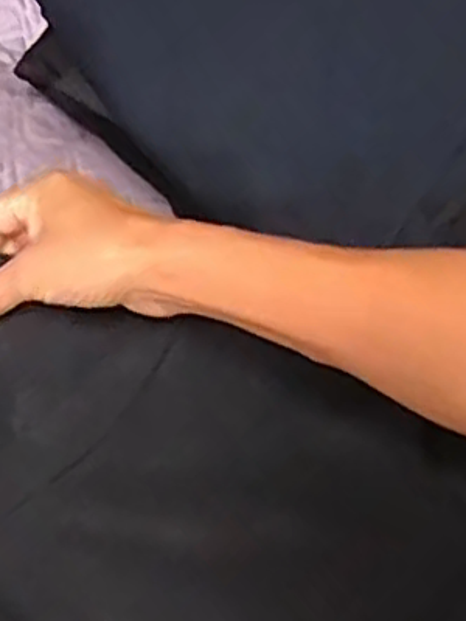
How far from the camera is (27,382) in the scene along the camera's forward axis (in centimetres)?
46.7

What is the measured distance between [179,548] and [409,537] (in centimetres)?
11.3

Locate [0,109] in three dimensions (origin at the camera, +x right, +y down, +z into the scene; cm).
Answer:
(-15.2, -13.3, 57.2)

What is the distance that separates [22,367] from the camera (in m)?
0.47

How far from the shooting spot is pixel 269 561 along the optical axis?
0.44 m

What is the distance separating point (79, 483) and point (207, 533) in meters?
0.07

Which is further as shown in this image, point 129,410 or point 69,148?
point 69,148

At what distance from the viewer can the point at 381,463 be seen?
0.45m

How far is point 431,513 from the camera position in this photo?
0.44 m

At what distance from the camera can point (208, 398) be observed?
1.515ft

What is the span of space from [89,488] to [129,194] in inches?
7.44

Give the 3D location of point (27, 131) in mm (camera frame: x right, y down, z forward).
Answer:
(-133, -117, 564)

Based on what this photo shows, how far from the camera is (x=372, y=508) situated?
443 mm

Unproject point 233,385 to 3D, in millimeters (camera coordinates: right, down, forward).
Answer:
(1, 39, 463)

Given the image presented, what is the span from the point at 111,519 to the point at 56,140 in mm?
249

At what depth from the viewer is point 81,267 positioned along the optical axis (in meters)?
0.42

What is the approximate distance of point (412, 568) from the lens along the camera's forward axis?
43.6 centimetres

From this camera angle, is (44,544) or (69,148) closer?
(44,544)

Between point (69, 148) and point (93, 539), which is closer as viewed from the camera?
point (93, 539)

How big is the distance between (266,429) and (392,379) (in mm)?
101

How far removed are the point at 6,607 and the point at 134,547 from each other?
6.2 cm
